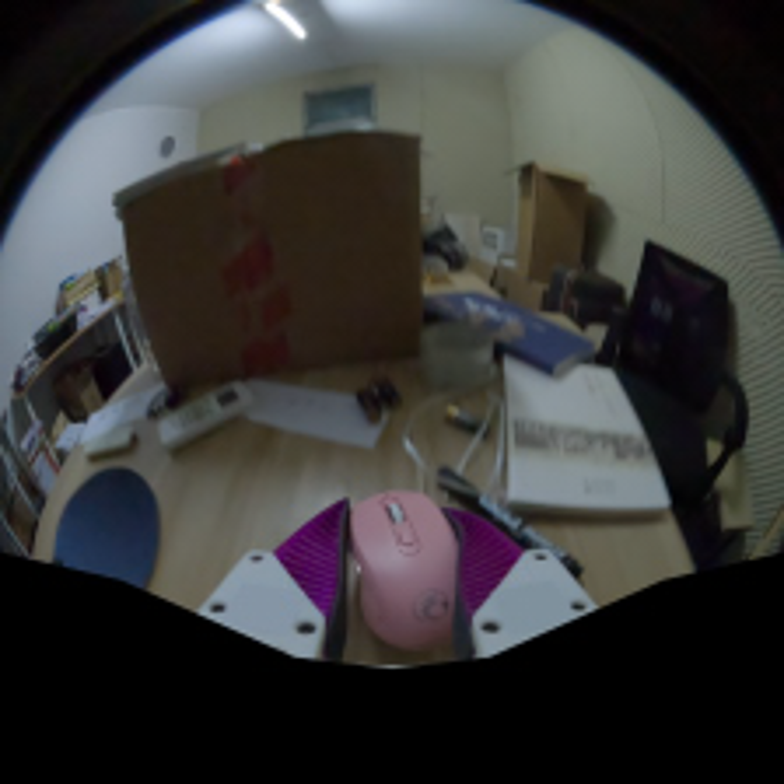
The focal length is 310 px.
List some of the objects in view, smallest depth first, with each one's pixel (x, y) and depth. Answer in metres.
1. black pen: [516, 526], 0.197 m
2. white book: [575, 442], 0.258 m
3. small black object: [460, 418], 0.310 m
4. white remote control: [201, 418], 0.310 m
5. cardboard box: [295, 253], 0.324 m
6. white paper sheet: [337, 418], 0.333 m
7. clear plastic container: [453, 355], 0.347 m
8. blue book: [523, 334], 0.435 m
9. cardboard box: [551, 201], 1.405 m
10. cardboard box: [509, 285], 2.055 m

